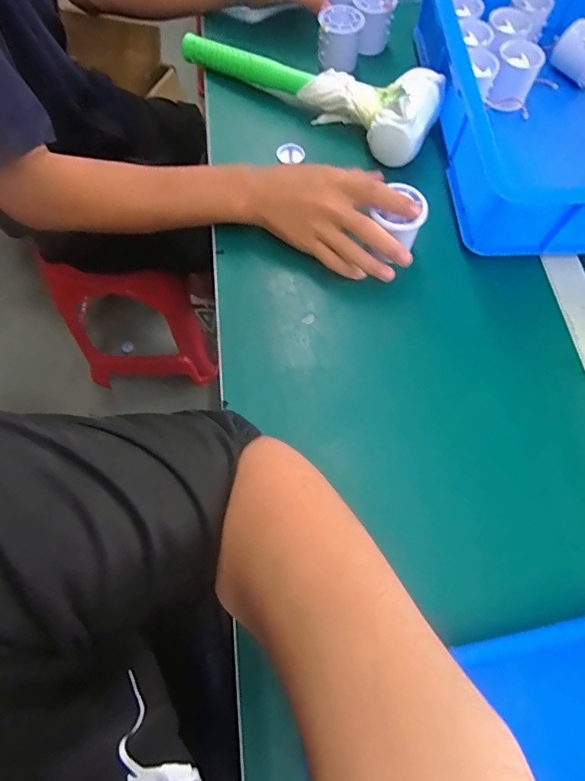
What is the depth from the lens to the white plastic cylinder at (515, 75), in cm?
52.5
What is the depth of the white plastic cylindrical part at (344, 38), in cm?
55.8
